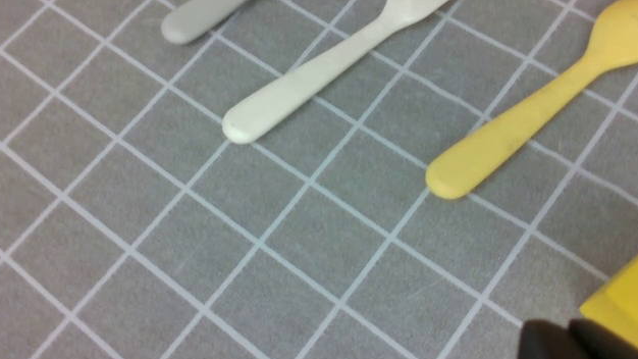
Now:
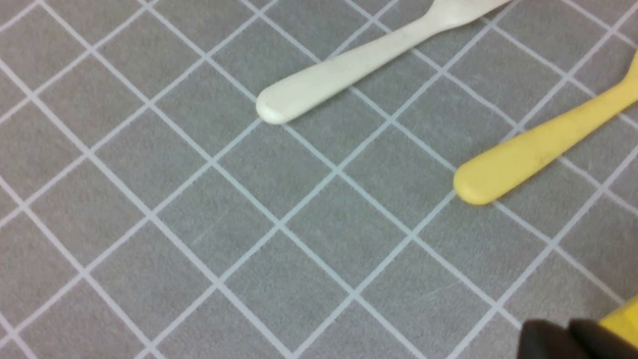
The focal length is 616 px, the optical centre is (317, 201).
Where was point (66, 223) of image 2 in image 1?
[48, 269]
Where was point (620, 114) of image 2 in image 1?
[584, 90]
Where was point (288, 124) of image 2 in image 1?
[257, 142]
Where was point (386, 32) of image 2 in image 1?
[344, 37]
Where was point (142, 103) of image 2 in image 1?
[110, 139]
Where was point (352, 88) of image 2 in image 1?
[315, 98]
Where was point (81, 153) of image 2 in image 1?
[55, 197]
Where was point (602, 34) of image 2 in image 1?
[559, 12]
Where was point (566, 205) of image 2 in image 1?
[540, 188]
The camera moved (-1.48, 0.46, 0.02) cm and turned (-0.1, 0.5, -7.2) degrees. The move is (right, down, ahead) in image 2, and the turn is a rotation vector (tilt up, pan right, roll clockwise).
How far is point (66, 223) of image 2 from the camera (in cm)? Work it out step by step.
Match in image 1: (48, 269)
Lens distortion: small
With the camera's turn undone = (48, 269) rotated by (0.1, -0.5, 7.2) degrees = (35, 233)
Parallax in x = 35 - 66 = -31 px
Pixels from centre = 35 - 317 = -282 px
Depth = (focal length * move right - pixels from centre * move ahead) / parallax = (616 * (-1.48) - (-282) * 0.02) / (-31) = (-911.68 - (-5.64)) / (-31) = -906.04 / (-31) = 29.2 cm
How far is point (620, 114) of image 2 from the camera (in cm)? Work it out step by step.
Match in image 1: (584, 90)
Lens distortion: small
With the camera's turn undone = (584, 90) rotated by (0.1, -0.5, 7.2) degrees = (590, 123)
Parallax in x = 590 - 620 = -30 px
Pixels from centre = 590 - 317 = 273 px
Depth = (focal length * move right - pixels from centre * move ahead) / parallax = (616 * (-1.48) - 273 * 0.02) / (-30) = (-911.68 - 5.46) / (-30) = -917.14 / (-30) = 30.6 cm
